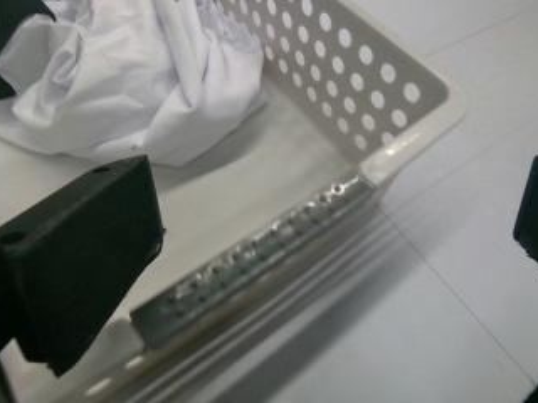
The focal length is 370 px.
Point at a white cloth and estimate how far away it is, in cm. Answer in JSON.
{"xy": [140, 76], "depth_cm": 18.5}
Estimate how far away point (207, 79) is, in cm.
19.4
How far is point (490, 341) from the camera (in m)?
0.177
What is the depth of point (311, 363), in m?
0.164
